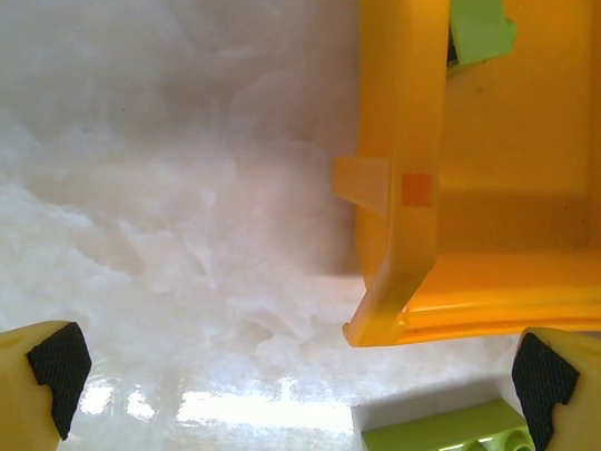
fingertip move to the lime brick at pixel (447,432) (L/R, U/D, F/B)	5.9 cm right, 9.0 cm down, 4.3 cm forward
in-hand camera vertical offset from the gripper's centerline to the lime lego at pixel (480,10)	6.2 cm up
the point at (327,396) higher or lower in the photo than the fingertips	Lower
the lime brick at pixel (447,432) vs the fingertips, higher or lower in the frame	Lower
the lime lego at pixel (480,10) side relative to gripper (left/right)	Right
